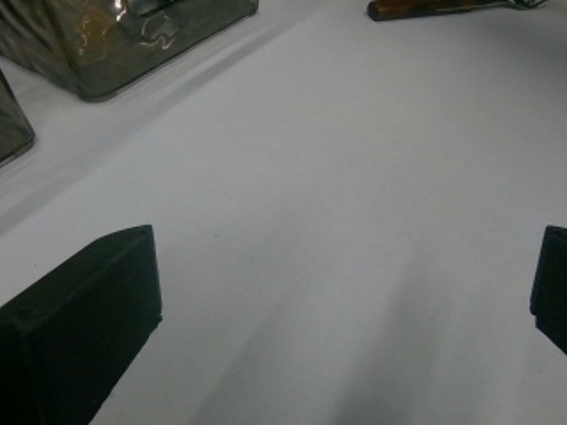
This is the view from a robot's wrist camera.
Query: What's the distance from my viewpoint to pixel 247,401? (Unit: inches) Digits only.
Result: 4.8
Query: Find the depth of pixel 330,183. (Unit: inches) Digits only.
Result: 7.2
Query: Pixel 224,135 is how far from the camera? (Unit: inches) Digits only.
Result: 7.8
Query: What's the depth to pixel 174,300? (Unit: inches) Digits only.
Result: 5.6
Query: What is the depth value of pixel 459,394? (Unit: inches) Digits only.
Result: 5.0
